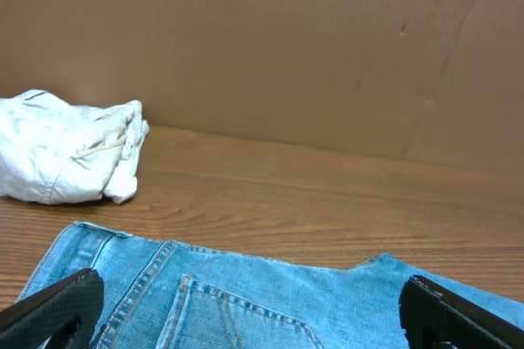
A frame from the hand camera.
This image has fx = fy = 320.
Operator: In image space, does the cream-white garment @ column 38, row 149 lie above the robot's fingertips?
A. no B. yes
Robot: B
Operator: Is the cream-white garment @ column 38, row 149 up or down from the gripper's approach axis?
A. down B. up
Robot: A
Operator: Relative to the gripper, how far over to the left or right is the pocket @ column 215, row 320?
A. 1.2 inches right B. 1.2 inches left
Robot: B
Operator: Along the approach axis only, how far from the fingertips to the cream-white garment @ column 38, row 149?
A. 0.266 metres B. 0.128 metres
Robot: A
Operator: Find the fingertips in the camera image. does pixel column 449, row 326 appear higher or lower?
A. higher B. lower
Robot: B
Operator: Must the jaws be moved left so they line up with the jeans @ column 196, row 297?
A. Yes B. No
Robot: A
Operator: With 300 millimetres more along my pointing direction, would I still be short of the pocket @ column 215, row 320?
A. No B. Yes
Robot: A
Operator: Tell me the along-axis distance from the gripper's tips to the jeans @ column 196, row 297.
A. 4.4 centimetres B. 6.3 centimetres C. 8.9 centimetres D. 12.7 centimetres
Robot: D
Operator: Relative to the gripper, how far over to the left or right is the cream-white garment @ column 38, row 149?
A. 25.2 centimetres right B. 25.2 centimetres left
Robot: B
